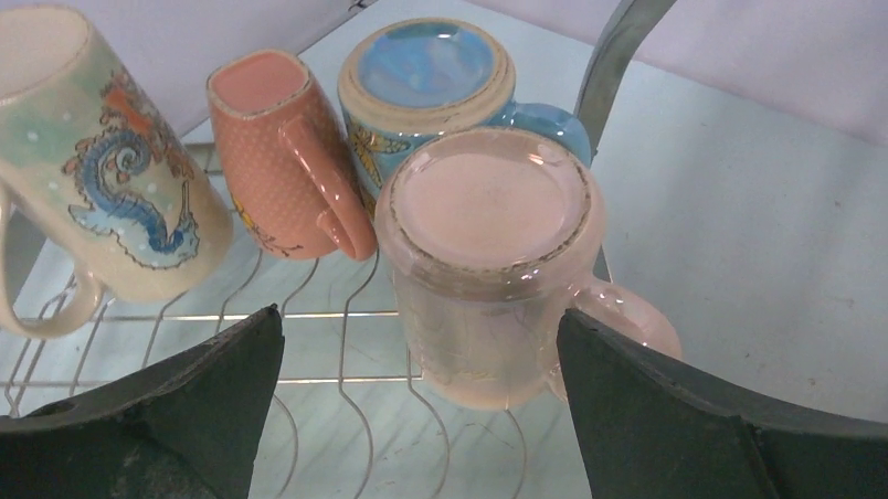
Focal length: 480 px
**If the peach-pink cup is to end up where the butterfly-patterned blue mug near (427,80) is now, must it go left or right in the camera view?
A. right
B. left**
A

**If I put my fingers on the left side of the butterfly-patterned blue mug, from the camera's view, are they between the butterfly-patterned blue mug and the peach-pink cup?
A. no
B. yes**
B

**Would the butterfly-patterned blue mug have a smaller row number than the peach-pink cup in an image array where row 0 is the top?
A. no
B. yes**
B

